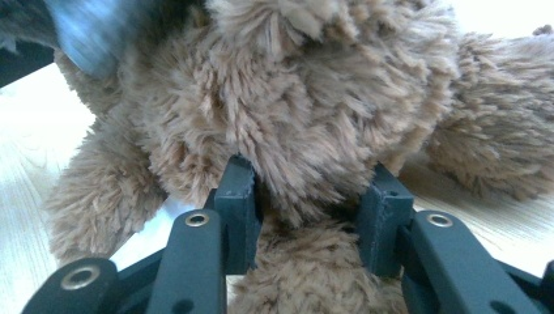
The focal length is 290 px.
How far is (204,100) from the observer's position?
0.284 feet

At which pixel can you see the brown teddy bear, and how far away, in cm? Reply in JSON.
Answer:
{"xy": [307, 111], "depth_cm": 8.2}

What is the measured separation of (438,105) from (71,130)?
1.041 feet

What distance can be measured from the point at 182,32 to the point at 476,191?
150 mm

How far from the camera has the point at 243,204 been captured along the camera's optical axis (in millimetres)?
73

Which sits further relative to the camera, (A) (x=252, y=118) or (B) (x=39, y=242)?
(B) (x=39, y=242)

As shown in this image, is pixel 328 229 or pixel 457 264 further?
pixel 328 229

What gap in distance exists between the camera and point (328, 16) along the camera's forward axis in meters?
0.069

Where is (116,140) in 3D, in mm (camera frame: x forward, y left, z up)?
(135, 76, 8)

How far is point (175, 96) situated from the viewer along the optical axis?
3.67 inches

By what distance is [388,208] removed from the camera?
0.241 feet

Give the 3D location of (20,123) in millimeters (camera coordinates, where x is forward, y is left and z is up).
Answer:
(317, 288, 37)

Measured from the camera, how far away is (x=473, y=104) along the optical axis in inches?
3.99

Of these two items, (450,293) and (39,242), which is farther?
(39,242)

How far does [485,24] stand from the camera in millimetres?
246

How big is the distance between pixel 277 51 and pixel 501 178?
11.1cm

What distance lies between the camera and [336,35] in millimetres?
72

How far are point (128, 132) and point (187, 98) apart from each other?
5.7 centimetres
